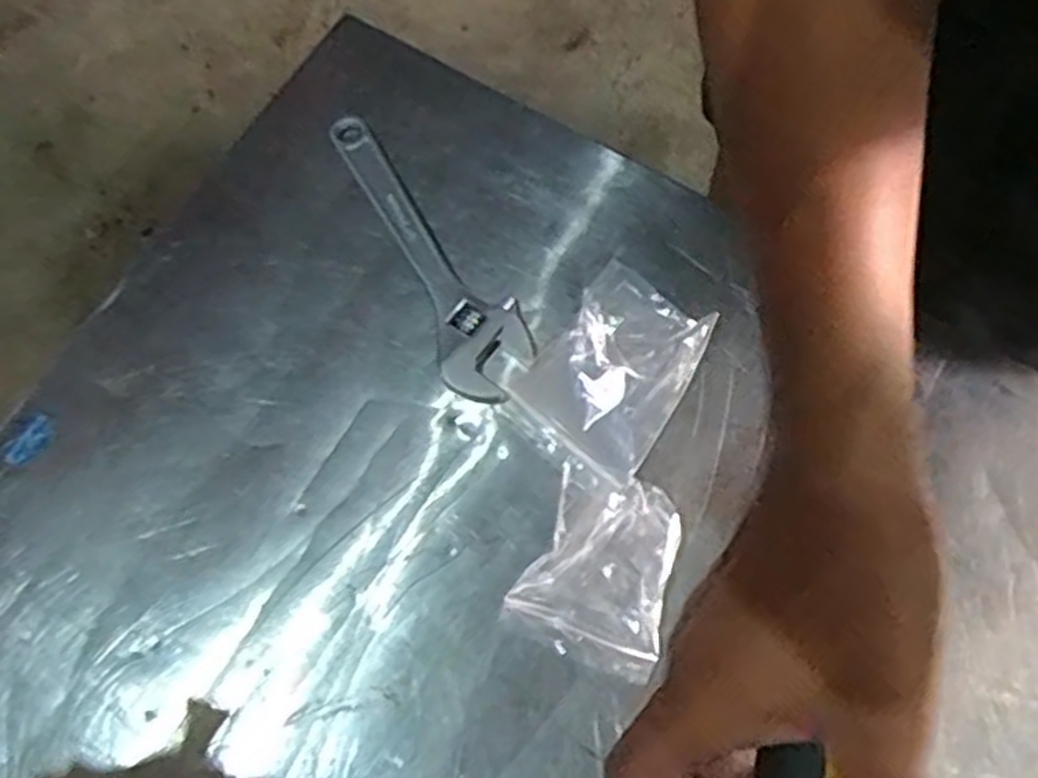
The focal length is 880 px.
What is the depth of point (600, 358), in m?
0.455
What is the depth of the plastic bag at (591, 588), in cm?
42.8
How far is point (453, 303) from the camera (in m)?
0.480
